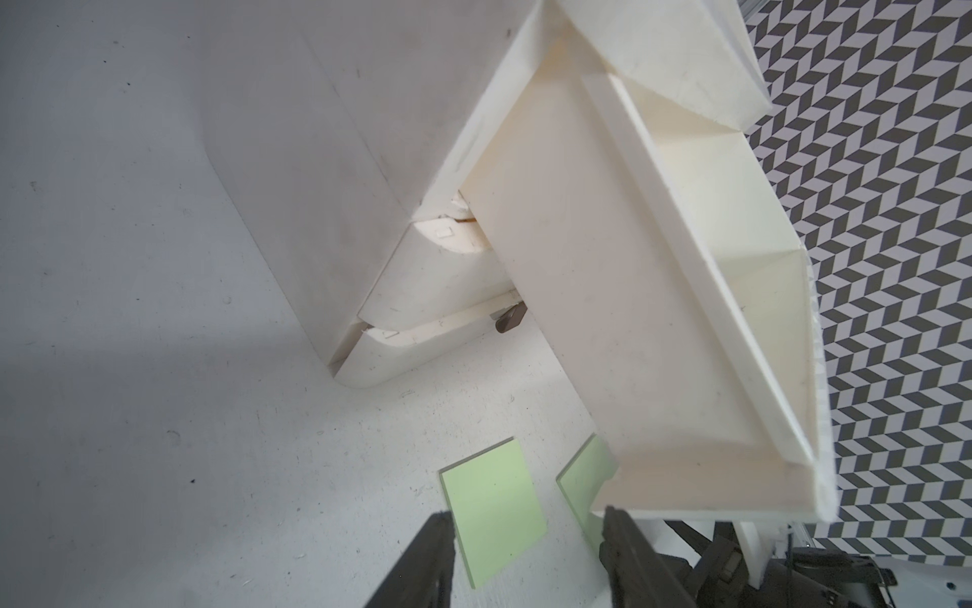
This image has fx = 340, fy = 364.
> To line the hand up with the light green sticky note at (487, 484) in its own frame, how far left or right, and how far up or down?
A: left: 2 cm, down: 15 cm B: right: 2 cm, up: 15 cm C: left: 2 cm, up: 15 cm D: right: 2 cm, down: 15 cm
A
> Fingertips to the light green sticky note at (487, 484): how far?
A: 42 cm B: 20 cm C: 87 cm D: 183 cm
B
